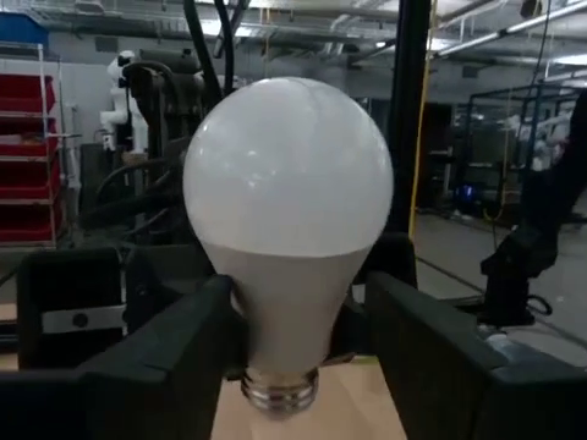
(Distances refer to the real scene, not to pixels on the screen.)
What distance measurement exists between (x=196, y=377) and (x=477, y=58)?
5669 millimetres

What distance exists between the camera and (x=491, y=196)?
4.916m

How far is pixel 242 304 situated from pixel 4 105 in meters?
3.781

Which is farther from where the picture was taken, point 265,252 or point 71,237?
point 71,237

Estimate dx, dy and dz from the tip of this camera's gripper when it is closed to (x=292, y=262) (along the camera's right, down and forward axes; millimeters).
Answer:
(-2, -10, -16)

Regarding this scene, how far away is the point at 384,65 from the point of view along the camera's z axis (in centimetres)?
498.6

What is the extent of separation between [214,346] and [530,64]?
5.972 meters

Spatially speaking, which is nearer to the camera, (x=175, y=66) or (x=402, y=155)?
(x=175, y=66)

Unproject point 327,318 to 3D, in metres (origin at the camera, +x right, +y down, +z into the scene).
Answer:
(0.009, 0.027, 0.109)

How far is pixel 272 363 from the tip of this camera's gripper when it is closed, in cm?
2.2

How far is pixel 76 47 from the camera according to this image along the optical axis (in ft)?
13.307

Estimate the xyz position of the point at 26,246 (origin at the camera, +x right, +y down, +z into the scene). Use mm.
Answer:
(-2194, 216, 3073)

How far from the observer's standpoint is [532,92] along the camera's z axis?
481.7cm

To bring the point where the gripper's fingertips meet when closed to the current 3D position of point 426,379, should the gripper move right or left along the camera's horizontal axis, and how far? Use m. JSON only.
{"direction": "right", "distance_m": 0.024}

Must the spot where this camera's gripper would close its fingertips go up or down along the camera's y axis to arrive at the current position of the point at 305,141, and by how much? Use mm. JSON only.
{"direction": "up", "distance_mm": 38}

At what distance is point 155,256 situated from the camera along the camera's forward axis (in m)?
0.163

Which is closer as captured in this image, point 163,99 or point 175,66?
point 163,99

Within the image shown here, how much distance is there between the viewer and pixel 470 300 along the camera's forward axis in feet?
2.456

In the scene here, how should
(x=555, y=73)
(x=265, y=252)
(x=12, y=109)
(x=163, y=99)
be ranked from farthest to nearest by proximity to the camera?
(x=555, y=73) > (x=12, y=109) > (x=163, y=99) > (x=265, y=252)

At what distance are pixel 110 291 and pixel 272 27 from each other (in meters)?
4.977

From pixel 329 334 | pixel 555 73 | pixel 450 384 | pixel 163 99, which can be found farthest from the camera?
pixel 555 73

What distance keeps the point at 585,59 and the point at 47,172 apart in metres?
5.731

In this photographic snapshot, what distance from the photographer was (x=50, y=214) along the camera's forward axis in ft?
10.210

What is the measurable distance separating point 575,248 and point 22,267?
5.336m

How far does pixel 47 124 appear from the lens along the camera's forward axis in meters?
3.075

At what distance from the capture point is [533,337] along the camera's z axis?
2357 millimetres

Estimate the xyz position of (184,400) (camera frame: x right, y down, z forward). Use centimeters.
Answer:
(-1.8, 3.0, 6.3)
